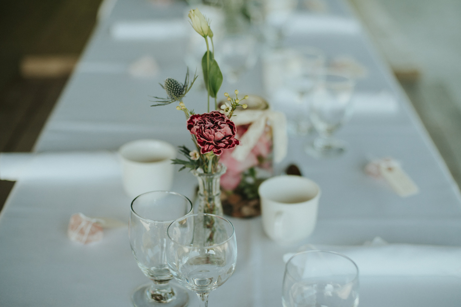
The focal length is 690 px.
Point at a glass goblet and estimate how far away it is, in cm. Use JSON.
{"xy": [302, 86], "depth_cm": 130.0}
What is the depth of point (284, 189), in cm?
95.6
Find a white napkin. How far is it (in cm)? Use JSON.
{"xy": [150, 30], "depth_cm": 165.4}
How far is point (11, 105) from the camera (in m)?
2.252
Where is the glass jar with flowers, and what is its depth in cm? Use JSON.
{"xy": [205, 125], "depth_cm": 77.0}
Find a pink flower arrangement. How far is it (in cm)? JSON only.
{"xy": [246, 163], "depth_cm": 94.6}
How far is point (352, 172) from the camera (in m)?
1.086
